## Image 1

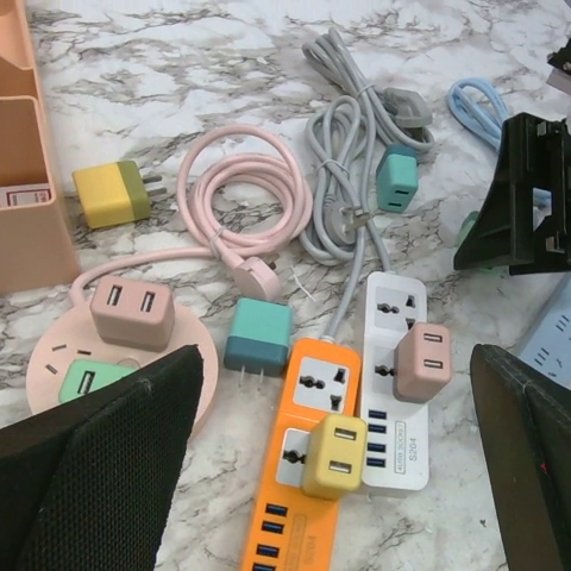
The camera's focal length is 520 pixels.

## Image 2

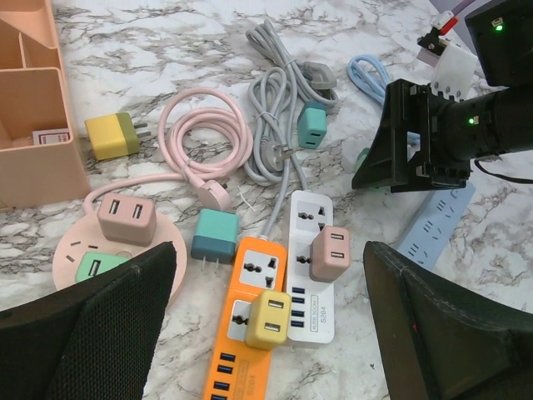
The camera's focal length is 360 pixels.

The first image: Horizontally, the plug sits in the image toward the left.
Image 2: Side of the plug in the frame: left.
